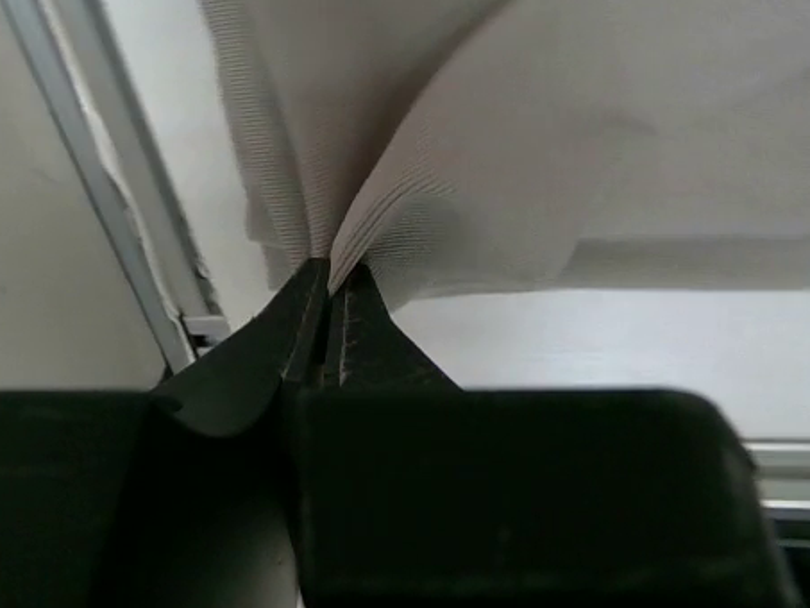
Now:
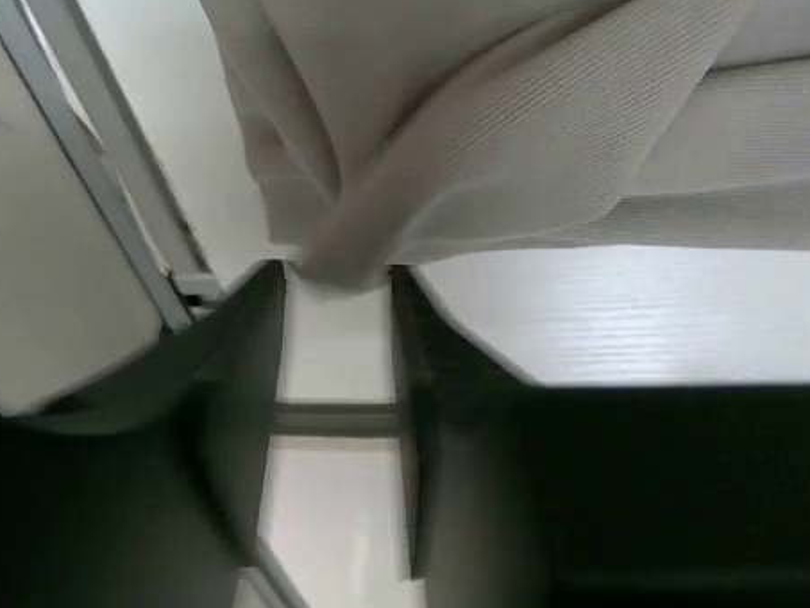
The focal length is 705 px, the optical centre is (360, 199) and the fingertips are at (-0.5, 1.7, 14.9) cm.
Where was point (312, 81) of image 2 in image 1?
[297, 146]
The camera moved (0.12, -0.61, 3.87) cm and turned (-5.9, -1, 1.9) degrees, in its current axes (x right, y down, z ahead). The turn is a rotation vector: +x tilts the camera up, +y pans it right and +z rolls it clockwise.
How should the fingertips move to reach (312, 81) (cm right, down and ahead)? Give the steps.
Match in image 1: (297, 146)
Lens distortion: small
Corrected for the turn = (297, 146) rotated by (5.9, 1, -1.9) degrees = (306, 74)
Parallax in y = 74 - 81 = -7 px, too small to triangulate
Depth by eye ≈ 15.2 cm
Right of the camera = (x - centre x) × depth / focal length = (312 - 360) × 15.2 / 705 = -1.0 cm
Down from the camera = (y - centre y) × depth / focal length = (81 - 199) × 15.2 / 705 = -2.5 cm
Offset = (right, down, depth) - fingertips = (-1.0, -2.5, 15.2) - (-0.5, 1.7, 14.9) = (-0.5, -4.2, 0.3) cm
Would the fingertips close on that exact spot? no
